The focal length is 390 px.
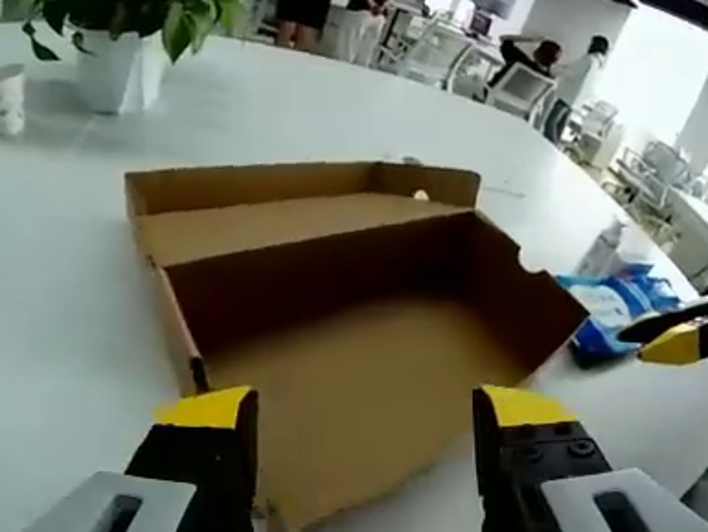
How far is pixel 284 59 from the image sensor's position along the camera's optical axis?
85.8cm

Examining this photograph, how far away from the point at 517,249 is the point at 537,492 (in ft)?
0.99

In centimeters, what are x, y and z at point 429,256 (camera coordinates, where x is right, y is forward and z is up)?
(7.2, 36.6, 0.8)

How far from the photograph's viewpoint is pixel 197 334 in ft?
0.83

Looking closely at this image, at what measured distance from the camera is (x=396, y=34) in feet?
10.21

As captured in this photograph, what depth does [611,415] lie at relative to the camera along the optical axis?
0.33 m

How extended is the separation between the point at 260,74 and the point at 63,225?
0.57 meters

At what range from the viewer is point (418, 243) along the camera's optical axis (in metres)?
0.34

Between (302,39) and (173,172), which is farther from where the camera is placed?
(302,39)

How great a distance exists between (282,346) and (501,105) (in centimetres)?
300.0

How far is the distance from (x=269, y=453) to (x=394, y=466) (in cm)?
8.3

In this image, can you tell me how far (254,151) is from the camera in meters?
0.49

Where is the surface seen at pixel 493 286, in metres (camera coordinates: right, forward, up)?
(0.135, 0.360, -0.022)

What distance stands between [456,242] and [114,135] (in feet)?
1.44

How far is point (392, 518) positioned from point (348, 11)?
9.763 feet

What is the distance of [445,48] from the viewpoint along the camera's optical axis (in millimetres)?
2322

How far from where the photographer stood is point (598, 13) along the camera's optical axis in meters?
4.18

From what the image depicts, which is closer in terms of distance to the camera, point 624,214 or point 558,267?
point 558,267

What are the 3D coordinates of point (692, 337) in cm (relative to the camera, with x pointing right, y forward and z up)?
(24.1, 19.7, -6.1)

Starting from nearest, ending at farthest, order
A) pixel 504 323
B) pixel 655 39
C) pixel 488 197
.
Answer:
pixel 504 323, pixel 488 197, pixel 655 39

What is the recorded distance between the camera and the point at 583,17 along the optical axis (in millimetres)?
4436

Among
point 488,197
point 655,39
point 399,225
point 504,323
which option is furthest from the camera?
point 655,39

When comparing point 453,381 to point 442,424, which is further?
point 453,381
